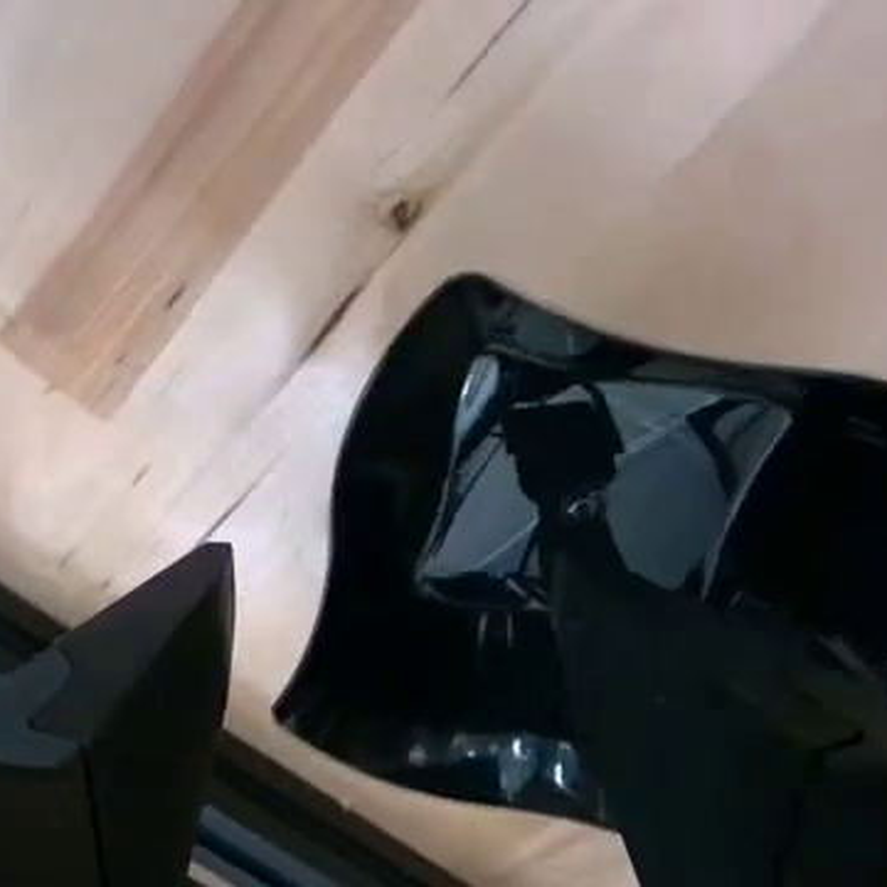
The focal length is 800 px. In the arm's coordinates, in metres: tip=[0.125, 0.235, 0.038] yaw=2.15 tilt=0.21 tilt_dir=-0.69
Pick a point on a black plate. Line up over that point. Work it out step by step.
Black plate: at (700, 533)
Where the gripper would land: (440, 445)
Gap right in the image: about 0.047 m
Gap up in the image: about -0.009 m
Image right, in the arm's axes = (cos(yaw), sin(yaw)) = (cos(2.15), sin(2.15)) = (-0.547, 0.837)
Image up, in the arm's axes = (-sin(yaw), cos(yaw)) = (-0.837, -0.547)
Move = gap right * image right + gap up * image up = 0.047 * (-0.547, 0.837) + (-0.009) * (-0.837, -0.547) = (-0.018, 0.044) m
Goal = tip + move = (0.125, 0.235) + (-0.018, 0.044) = (0.107, 0.279) m
Length of the move = sqrt((-0.018)^2 + 0.044^2) = 0.048 m
Lined up already (within 0.02 m)? 0.048 >= 0.02, so no
